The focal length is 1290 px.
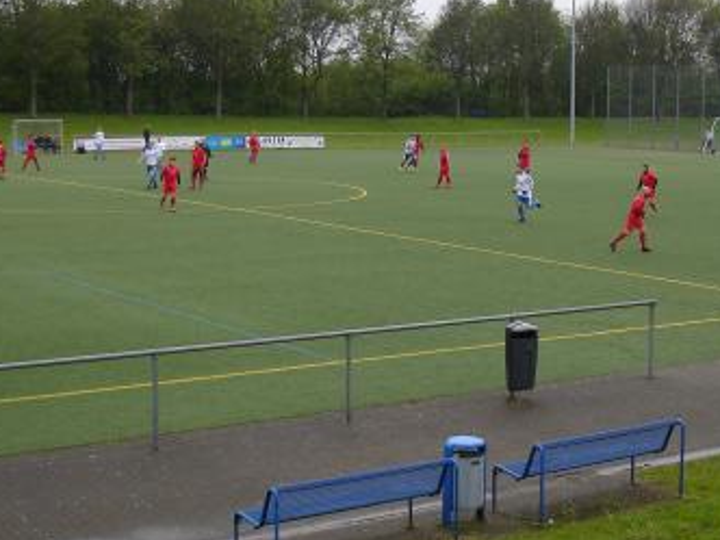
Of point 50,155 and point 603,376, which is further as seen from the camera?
point 50,155

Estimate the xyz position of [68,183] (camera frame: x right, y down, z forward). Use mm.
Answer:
(-11292, -3370, 50620)

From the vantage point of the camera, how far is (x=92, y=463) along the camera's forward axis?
1299cm

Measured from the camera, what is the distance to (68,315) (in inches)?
847

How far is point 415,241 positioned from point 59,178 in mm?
25737

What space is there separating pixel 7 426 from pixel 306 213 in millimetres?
24340

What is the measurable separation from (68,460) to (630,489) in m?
5.54

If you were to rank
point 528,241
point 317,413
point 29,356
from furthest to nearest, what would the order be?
point 528,241 > point 29,356 > point 317,413

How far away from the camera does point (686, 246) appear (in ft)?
103

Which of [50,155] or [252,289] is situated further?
[50,155]

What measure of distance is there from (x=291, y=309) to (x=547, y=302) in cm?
460

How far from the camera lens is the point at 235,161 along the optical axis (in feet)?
223

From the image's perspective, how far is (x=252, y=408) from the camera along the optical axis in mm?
15304

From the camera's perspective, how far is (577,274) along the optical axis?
26.4m

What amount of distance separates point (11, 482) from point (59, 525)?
137cm

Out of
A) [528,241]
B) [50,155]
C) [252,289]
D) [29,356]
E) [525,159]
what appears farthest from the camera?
[50,155]

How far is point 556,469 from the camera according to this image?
11.4 m

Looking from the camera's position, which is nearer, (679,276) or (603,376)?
(603,376)

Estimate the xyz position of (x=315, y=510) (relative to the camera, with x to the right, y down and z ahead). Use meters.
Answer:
(-0.34, 1.88, 10.11)

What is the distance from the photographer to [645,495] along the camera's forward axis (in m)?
11.9

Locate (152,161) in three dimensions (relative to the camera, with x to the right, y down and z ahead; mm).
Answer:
(-7450, -3913, 46876)

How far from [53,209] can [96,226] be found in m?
5.45

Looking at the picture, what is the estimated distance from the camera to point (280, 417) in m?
14.9
